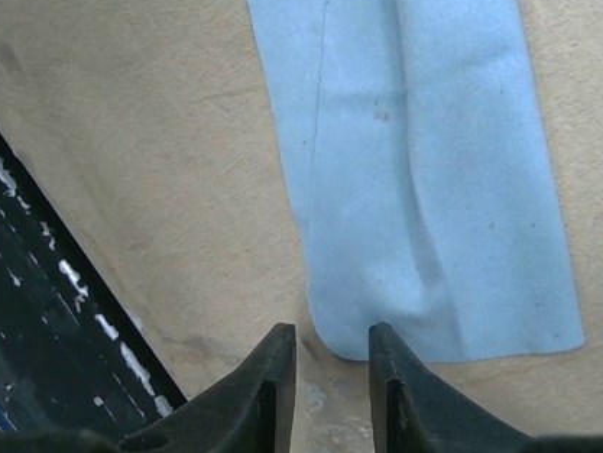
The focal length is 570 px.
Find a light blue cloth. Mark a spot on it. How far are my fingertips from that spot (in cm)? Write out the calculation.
Where the fingertips would meet: pixel (332, 336), depth ≈ 15.0 cm
Light blue cloth: pixel (389, 28), depth ≈ 13.2 cm
Forward = object depth - fingertip depth = 13.2 - 15.0 = -1.8 cm
Right of the fingertips ≈ 1.4 cm
Down from the fingertips ≈ -7.4 cm
Straight-line distance = √(forward² + right² + down²) = √((-1.8)² + 1.4² + (-7.4)²) = 7.7 cm
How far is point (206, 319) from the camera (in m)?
0.17
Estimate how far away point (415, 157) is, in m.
0.13
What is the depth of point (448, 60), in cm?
12.4
